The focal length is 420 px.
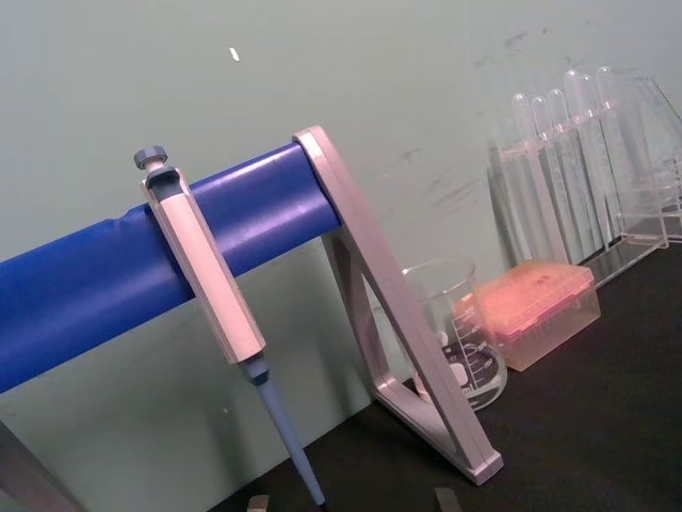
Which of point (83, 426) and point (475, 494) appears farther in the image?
point (83, 426)

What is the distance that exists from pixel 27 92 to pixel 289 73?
19.0 centimetres

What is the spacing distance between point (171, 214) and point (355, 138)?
22.4 cm

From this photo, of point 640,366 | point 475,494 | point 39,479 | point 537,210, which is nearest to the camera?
point 39,479

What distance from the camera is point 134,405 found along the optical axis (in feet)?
1.18

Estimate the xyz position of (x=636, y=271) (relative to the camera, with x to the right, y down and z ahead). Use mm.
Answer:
(304, 23, 430)

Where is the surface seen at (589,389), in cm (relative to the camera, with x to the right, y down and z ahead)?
(19.2, 10.9, 32.4)

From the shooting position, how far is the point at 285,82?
1.145 ft

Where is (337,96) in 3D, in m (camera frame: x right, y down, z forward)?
(-0.005, -0.133, 0.364)

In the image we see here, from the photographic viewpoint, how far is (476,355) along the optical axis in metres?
0.34

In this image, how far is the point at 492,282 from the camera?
43.9 centimetres

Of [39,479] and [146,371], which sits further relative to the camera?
[146,371]

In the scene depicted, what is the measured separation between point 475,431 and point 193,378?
0.24 meters

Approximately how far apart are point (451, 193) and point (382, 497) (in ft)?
0.91

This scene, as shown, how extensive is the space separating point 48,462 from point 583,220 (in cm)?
58.0

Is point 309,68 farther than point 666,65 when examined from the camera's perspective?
No

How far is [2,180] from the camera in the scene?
0.987ft

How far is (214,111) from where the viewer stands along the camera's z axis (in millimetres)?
337

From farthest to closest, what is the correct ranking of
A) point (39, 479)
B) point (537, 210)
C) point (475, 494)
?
point (537, 210) > point (475, 494) > point (39, 479)

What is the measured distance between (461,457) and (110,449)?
0.957ft

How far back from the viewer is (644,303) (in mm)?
386

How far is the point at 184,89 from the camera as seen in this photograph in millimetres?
326

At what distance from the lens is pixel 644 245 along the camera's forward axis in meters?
0.48
